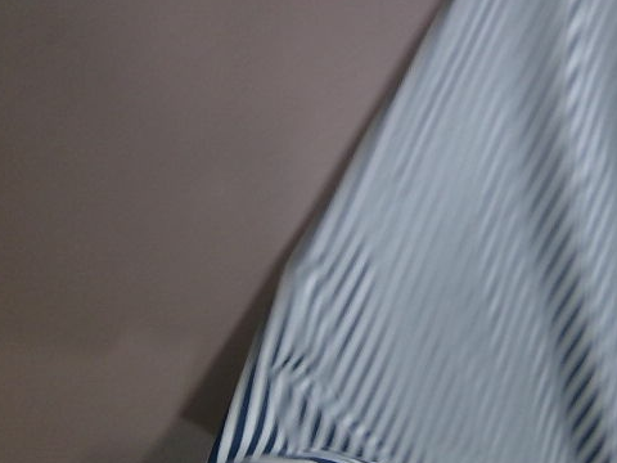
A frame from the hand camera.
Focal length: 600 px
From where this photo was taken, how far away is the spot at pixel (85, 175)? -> ~16.5 cm
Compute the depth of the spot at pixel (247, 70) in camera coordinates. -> ~17.8 cm
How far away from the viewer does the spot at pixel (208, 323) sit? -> ~17.7 cm
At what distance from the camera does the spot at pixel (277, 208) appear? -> ~18.2 cm
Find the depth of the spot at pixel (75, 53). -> ~16.3 cm
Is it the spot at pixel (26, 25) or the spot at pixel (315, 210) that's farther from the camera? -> the spot at pixel (315, 210)
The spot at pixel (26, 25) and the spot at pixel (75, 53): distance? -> ~1.3 cm
